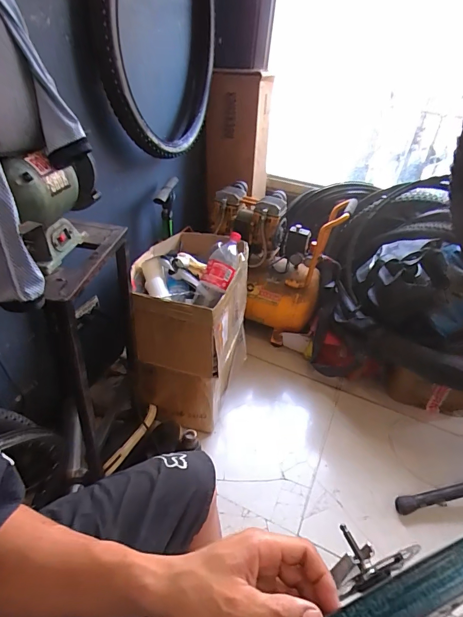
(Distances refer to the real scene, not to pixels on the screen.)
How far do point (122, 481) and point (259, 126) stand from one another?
48.82 inches

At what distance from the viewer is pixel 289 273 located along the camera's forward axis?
1472 mm

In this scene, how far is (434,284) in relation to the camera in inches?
45.89

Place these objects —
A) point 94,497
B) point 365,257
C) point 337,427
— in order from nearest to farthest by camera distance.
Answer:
point 94,497, point 337,427, point 365,257

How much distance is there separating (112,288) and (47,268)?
496 mm

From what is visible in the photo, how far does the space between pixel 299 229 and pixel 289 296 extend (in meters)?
0.256

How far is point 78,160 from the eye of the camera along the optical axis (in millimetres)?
682

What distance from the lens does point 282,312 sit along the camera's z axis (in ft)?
4.794

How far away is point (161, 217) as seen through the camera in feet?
4.284

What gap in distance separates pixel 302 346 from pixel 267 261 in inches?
15.36

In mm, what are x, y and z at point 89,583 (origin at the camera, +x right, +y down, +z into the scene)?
(-119, 231, 313)

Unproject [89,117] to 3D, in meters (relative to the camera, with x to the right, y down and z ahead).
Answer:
(-0.363, -0.490, 0.959)

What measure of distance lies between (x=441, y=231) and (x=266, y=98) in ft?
2.573

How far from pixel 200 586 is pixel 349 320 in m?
1.172

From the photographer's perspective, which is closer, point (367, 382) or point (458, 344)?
point (458, 344)

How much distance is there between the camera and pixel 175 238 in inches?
50.71

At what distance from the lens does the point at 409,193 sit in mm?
1364

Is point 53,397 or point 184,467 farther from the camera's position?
point 53,397

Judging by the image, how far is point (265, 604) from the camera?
0.889 feet

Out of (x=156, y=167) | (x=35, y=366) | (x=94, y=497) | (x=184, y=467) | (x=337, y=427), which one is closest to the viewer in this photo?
(x=94, y=497)

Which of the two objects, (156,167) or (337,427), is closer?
(156,167)

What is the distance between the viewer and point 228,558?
0.295 metres

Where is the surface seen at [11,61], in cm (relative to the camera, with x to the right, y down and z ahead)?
(-33.3, -37.4, 56.6)
